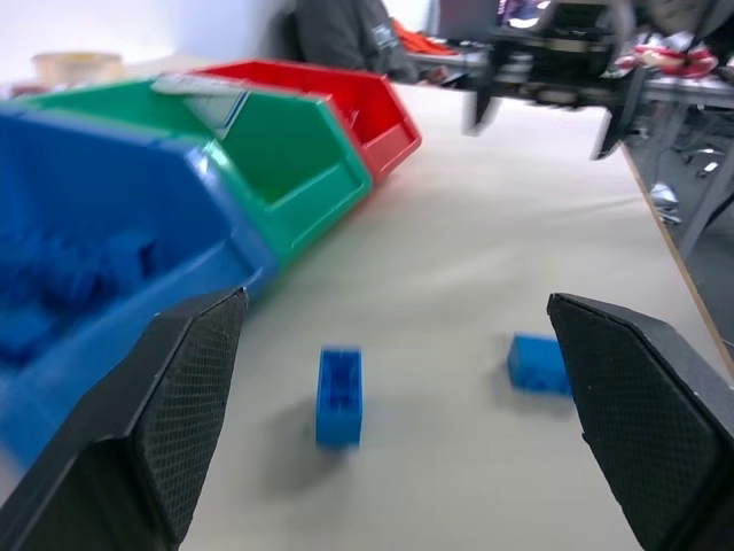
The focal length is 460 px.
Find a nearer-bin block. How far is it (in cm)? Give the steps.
Pixel: (340, 394)
Endpoints: (339, 348), (339, 448)
Apparent size = 448 - 348 = 100 px
True size ~ 3.7 cm
Depth = focal length * true size / apparent size = 460 * 3.7 / 100 = 17.0 cm
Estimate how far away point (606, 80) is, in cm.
29.4
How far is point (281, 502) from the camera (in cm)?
14.9
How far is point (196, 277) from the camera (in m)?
0.175
